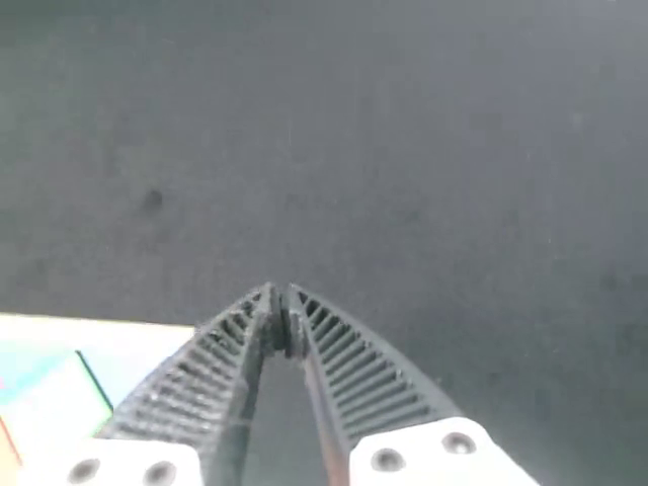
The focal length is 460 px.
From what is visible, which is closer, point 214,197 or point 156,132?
point 214,197

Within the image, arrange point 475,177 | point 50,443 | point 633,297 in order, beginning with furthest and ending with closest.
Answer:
point 475,177 > point 633,297 > point 50,443

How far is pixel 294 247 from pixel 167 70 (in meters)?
0.152

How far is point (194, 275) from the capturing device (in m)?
0.217

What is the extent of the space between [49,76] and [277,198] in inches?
6.92

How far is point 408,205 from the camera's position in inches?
9.22

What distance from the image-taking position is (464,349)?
0.196 m

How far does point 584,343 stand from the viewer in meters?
0.197

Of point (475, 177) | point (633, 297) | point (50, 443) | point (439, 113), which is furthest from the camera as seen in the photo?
point (439, 113)

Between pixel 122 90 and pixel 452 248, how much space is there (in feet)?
0.704

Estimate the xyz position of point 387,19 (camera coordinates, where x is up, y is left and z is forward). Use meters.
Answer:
(0.144, -0.046, 0.309)

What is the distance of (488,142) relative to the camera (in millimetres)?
254

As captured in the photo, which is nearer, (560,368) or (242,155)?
(560,368)

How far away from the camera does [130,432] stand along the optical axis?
0.265ft

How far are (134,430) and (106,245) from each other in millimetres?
164

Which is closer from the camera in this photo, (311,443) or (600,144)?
(311,443)

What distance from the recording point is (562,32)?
29.9cm

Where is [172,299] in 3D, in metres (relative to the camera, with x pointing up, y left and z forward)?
(-0.029, 0.067, 0.211)

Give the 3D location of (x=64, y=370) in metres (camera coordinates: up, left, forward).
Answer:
(-0.057, 0.107, 0.195)

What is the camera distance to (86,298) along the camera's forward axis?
0.213 m

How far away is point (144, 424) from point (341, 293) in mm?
135

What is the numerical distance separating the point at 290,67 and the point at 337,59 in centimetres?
3.1

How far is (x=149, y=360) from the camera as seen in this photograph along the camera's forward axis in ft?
0.636
